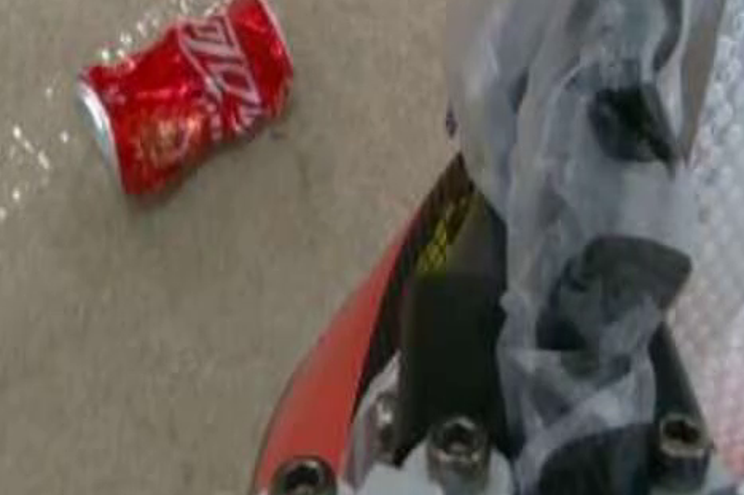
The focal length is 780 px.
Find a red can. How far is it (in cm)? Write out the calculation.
Position in the image: (185, 91)
Opposite edges: (100, 143), (286, 46)
Size in the image = sqrt((286 - 100)^2 + (143 - 46)^2) = 210 px
Real size: about 11.9 cm
Distance from the camera = focal length * real size / size in the image = 780 * 11.9 / 210 = 44.2 cm
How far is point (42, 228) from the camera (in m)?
0.465
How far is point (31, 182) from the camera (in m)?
0.471
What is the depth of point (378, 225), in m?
0.530
